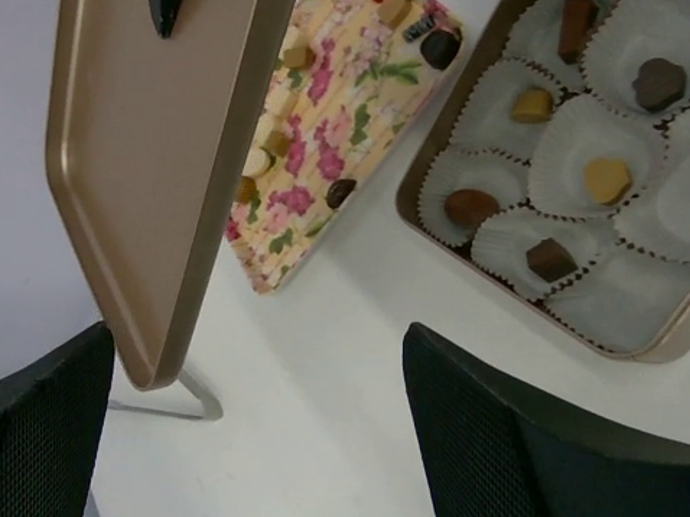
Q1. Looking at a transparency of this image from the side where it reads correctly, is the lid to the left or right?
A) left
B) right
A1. A

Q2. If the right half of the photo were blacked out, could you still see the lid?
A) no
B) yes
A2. B

